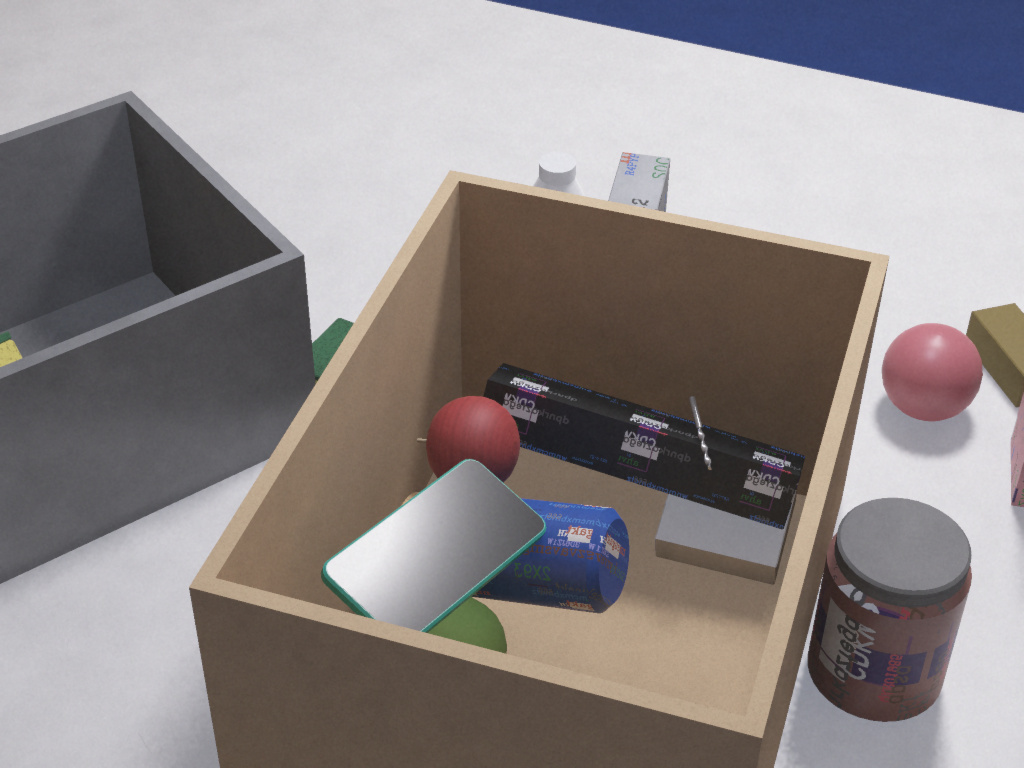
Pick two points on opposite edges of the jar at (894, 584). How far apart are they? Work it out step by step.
True size ≈ 14.3 cm
Edges: (865, 718), (914, 500)
Apparent size = √((914 - 865)² + (718 - 500)²) = 223 px
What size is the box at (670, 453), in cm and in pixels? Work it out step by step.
True size ≈ 21.7 cm
Edges: (484, 395), (794, 493)
Apparent size = √((794 - 484)² + (493 - 395)²) = 325 px
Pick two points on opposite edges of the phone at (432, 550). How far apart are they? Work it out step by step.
True size ≈ 6.9 cm
Edges: (398, 508), (470, 596)
Apparent size = √((470 - 398)² + (596 - 508)²) = 114 px
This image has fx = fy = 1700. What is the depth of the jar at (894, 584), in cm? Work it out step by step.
Distance = focal length × true size / apparent size = 1700 × 14.3 / 223 = 109.0 cm
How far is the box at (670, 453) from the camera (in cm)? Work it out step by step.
Distance = focal length × true size / apparent size = 1700 × 21.7 / 325 = 113.5 cm
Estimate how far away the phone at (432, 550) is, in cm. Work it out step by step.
Distance = focal length × true size / apparent size = 1700 × 6.9 / 114 = 102.9 cm
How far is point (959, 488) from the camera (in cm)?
124.8
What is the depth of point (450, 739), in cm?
89.0
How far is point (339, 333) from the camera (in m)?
1.324
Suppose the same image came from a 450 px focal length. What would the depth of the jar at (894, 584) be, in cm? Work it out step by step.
Distance = focal length × true size / apparent size = 450 × 14.3 / 223 = 28.9 cm
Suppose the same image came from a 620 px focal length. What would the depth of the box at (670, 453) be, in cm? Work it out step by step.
Distance = focal length × true size / apparent size = 620 × 21.7 / 325 = 41.4 cm
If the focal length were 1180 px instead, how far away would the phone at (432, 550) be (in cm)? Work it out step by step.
Distance = focal length × true size / apparent size = 1180 × 6.9 / 114 = 71.4 cm
